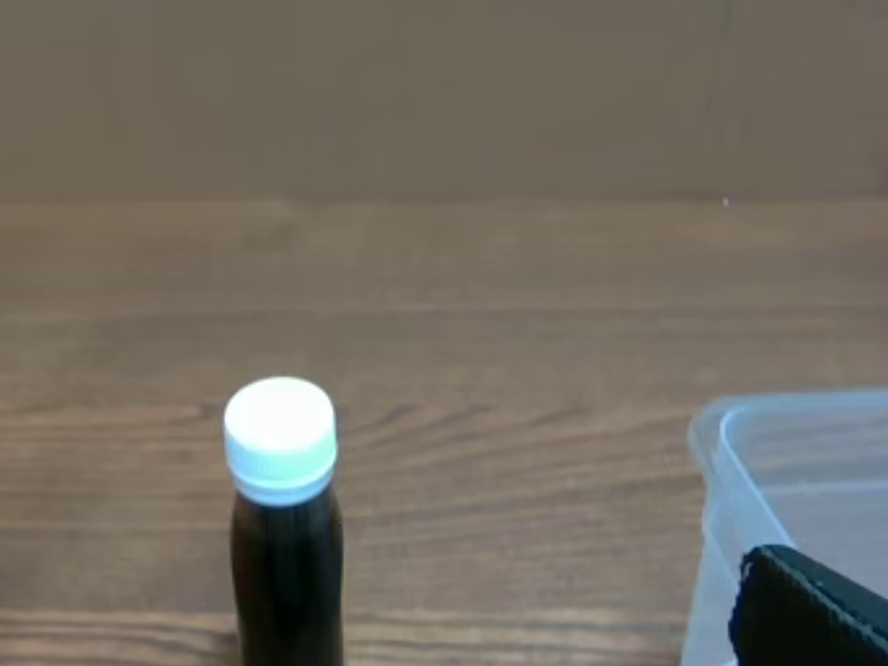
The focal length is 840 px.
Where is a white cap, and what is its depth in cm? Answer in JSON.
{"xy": [282, 416], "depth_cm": 22.0}
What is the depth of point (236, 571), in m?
0.231
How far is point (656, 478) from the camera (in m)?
0.358
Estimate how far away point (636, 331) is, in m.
0.457
